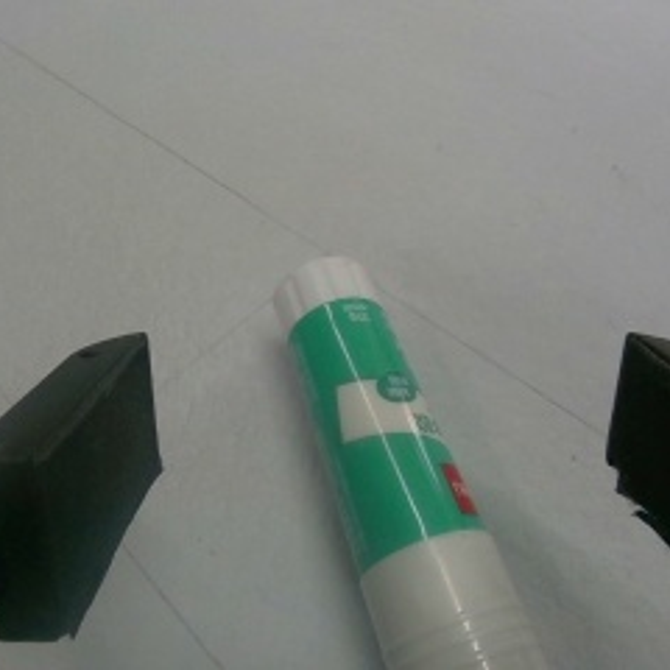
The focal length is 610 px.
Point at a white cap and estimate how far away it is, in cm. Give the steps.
Position in the image: (330, 277)
Endpoints: (274, 306), (365, 271)
Apparent span = √((365 - 274)² + (306 - 271)²) = 97 px
Physical span ≈ 2.4 cm
Distance from the camera = focal length · physical span / apparent span = 610 · 2.4 / 97 = 15.1 cm
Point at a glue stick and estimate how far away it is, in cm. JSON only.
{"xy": [439, 590], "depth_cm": 10.2}
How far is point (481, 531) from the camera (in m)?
0.110
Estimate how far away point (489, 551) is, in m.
0.108
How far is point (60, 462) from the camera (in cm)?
6.8
